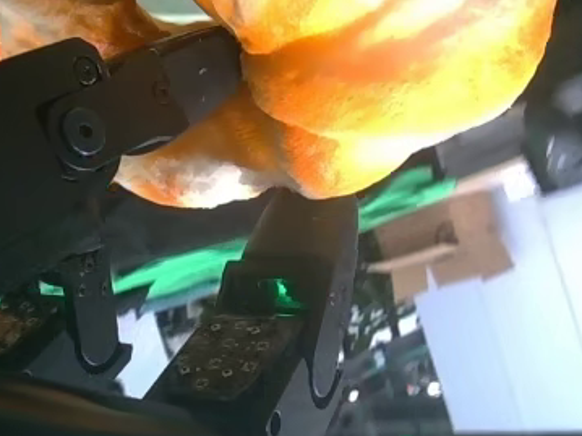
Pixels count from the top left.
**Is the surface at [545, 290] further back in the scene than the surface at [367, 294]? Yes or no?**
No.

**Is the surface at [560, 355] further back in the scene than the surface at [167, 294]? Yes or no?**
Yes.

**Could you tell me how far apart the surface at [464, 337] and the surface at [470, 287] really are (m)?**
~0.22 m.

